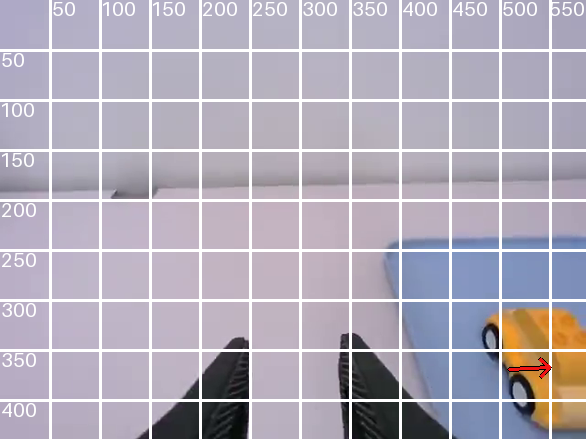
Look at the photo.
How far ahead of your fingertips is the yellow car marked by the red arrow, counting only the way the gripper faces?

The yellow car marked by the red arrow is 118 mm ahead.

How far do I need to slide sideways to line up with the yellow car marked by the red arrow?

It comes to 185 mm to the right.

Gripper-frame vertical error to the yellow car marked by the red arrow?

It's 135 mm down.

